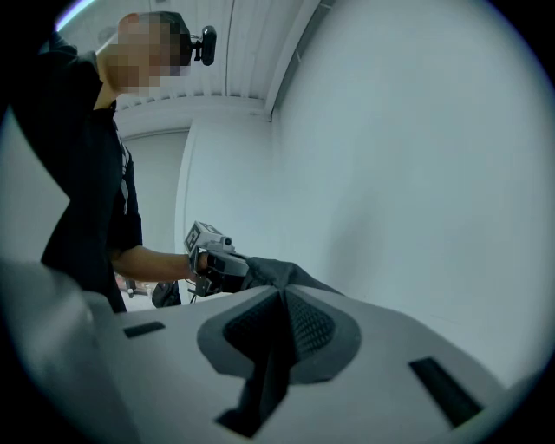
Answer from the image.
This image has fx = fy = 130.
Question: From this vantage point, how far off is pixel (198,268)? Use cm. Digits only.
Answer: 24.0

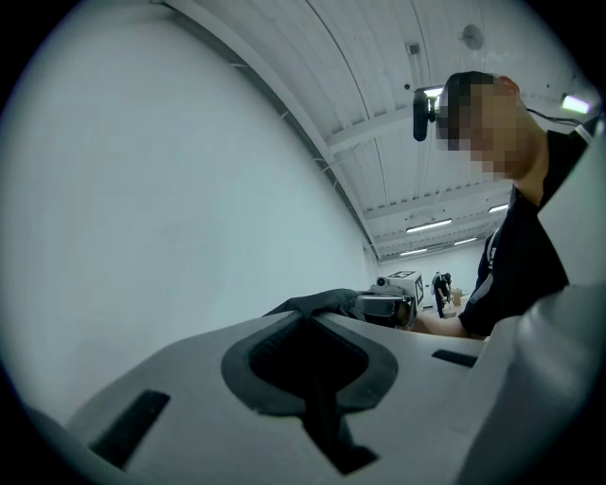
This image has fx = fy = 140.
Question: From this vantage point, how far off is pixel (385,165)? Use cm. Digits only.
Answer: 169.4

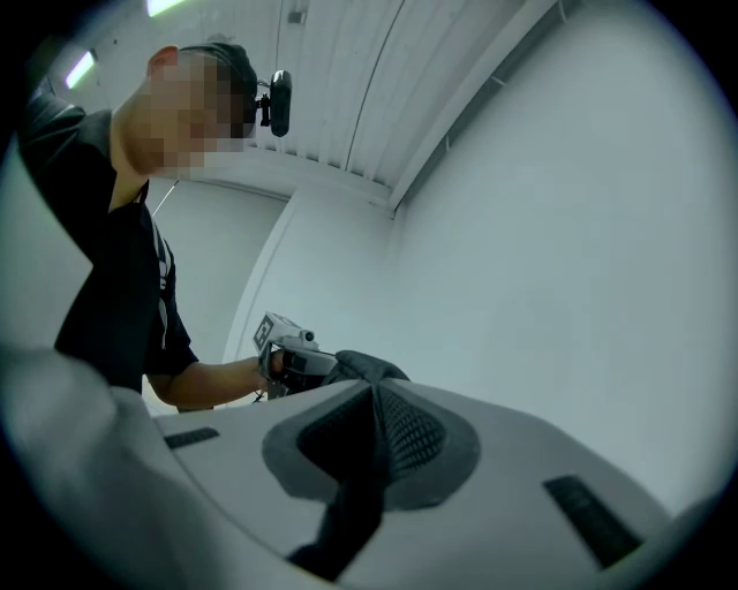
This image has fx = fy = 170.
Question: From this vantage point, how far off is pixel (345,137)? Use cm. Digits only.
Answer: 119.3

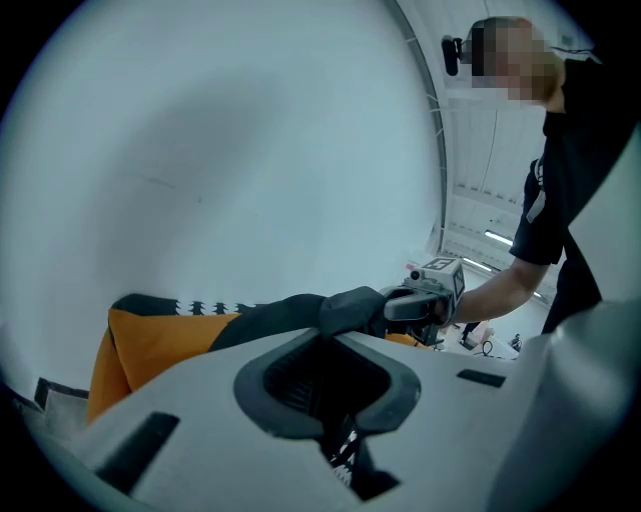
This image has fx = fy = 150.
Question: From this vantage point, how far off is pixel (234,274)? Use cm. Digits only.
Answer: 42.5

